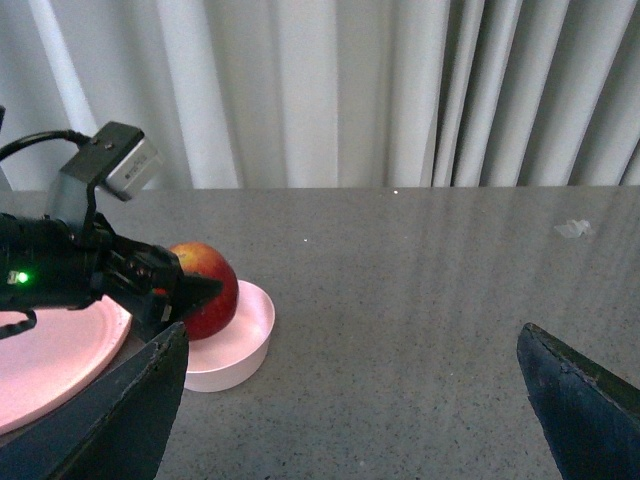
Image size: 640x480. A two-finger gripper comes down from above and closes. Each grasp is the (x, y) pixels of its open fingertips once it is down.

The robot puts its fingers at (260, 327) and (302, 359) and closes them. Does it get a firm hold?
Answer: No

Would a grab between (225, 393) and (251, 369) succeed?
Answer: No

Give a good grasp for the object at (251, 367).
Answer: [[204, 367], [248, 406]]

